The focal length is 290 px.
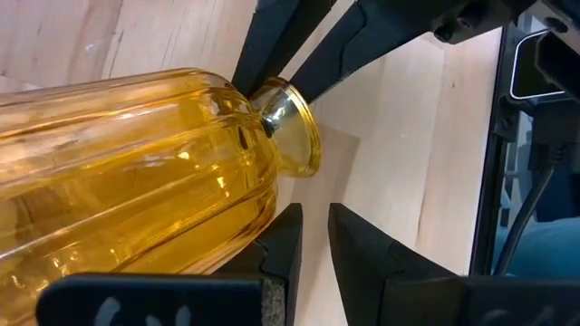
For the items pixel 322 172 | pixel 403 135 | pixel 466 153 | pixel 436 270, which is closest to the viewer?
pixel 436 270

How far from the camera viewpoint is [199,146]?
0.258 feet

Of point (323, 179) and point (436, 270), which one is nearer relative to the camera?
point (436, 270)

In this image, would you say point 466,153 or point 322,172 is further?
point 466,153

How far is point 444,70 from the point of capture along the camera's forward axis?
0.594 ft

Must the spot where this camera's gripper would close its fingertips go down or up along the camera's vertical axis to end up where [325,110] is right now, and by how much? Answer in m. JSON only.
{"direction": "up", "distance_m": 0.046}

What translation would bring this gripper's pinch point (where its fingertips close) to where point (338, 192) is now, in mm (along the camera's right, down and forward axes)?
(13, -6, 36)

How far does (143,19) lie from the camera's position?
0.110 m

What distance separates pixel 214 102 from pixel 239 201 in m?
0.030

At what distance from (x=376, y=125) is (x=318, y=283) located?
8.6cm

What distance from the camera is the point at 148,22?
110 mm

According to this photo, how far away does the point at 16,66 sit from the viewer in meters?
0.094

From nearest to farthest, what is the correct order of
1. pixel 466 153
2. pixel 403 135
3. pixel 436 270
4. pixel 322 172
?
pixel 436 270 → pixel 322 172 → pixel 403 135 → pixel 466 153

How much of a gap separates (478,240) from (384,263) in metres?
0.164

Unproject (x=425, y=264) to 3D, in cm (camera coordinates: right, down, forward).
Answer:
(2.9, 2.1, 6.3)

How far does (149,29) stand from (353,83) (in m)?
0.095

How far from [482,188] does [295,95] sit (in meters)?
0.165

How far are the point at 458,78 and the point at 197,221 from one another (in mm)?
185

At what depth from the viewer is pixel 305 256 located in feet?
0.451

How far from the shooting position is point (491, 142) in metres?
0.194

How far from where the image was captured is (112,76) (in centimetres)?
10.5

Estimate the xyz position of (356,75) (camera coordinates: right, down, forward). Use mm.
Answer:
(34, -47, 152)

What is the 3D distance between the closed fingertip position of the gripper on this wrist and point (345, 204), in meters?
0.042

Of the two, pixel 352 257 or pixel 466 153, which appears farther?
pixel 466 153

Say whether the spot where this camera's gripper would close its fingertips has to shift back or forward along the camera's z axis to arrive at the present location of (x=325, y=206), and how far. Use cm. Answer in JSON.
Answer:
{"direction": "forward", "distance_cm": 3.3}

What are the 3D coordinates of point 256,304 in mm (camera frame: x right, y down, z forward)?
(-4, 17, 36)

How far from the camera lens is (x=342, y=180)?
0.147 m
